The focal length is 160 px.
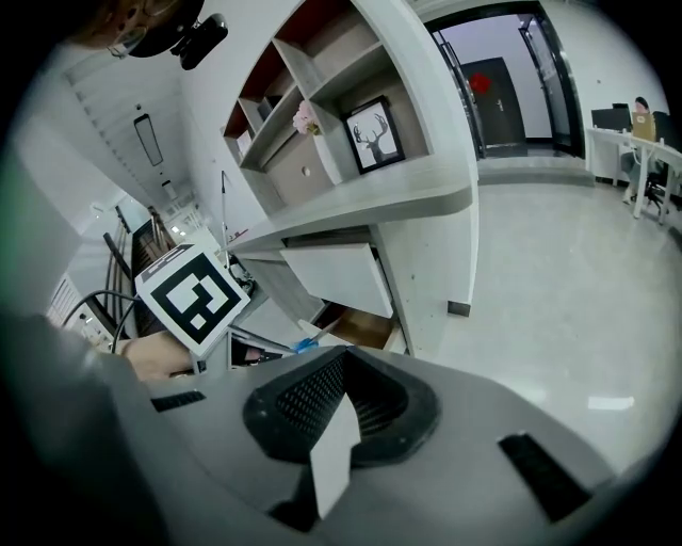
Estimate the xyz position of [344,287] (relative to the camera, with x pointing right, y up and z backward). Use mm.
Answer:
(-3, -28, -235)

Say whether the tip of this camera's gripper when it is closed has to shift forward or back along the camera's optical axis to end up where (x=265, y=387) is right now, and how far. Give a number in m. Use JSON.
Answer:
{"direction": "back", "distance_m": 0.048}

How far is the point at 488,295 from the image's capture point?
0.652 metres

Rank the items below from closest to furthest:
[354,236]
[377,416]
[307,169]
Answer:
[377,416] < [354,236] < [307,169]

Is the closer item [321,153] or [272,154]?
[321,153]

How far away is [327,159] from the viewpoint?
1.571 ft

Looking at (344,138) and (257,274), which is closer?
(344,138)

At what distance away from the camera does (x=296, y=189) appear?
77.1 cm

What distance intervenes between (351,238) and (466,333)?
0.726 metres

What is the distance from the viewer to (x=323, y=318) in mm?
370

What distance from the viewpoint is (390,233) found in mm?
176

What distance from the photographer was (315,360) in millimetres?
86

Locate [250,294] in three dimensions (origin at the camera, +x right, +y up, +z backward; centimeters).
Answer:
(-74.7, -20.6, -114.5)

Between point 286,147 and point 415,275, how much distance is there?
2.606ft

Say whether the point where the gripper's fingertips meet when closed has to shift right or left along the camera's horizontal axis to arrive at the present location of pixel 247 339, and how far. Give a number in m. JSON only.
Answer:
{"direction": "left", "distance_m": 0.088}

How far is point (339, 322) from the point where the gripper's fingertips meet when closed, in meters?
0.304

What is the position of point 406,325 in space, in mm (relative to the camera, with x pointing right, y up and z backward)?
(97, -93, -245)

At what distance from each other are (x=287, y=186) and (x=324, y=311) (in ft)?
2.444

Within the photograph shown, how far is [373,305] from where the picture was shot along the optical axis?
8.77 inches

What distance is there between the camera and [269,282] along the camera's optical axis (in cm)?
87.7

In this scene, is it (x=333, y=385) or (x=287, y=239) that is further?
(x=287, y=239)

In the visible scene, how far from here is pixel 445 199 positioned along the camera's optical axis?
68 millimetres

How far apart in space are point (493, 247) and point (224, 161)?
7.572 feet

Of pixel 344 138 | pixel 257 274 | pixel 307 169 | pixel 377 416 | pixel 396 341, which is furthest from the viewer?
pixel 257 274

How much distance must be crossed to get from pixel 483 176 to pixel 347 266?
8.984ft

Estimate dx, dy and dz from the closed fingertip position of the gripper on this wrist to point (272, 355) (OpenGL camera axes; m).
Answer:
(-0.074, -0.042, -0.048)

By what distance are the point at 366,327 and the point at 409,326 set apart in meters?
0.123
